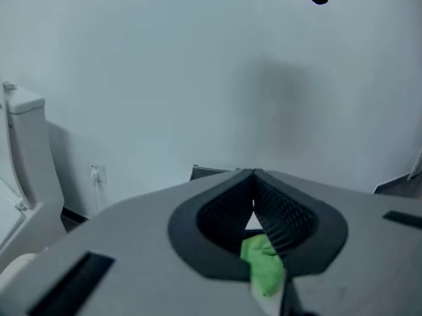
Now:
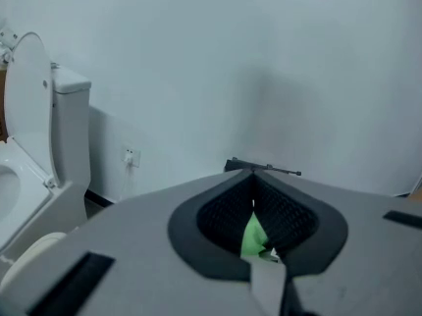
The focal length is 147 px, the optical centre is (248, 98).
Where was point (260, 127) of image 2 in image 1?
[222, 126]
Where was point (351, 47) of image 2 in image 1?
[321, 23]
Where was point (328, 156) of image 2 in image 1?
[311, 150]
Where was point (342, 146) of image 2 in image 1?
[327, 137]
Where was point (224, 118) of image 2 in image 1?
[179, 121]
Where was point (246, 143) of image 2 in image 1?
[210, 147]
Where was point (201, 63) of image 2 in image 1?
[146, 62]
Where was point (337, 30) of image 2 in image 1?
[301, 6]
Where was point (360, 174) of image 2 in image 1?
[352, 164]
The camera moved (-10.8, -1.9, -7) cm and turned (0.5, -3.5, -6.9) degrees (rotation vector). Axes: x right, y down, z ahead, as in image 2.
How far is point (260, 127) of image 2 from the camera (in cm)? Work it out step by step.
Same point in image 1: (222, 126)
Lens distortion: small
With the camera's turn undone = (222, 126) rotated by (-0.5, 3.5, 6.9) degrees = (228, 124)
Shift in x = 228 - 260 = -32 px
Pixels from centre = 228 - 248 = -20 px
Depth = (focal length * move right - pixels from centre * move ahead) / shift = (147 * (-10.8) - (-20) * (-7)) / (-32) = (-1587.6 - 140) / (-32) = -1727.6 / (-32) = 54.0 cm
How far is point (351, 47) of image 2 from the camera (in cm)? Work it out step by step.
Same point in image 1: (321, 23)
Lens distortion: too large to triangulate
Depth ~ 53.4 cm
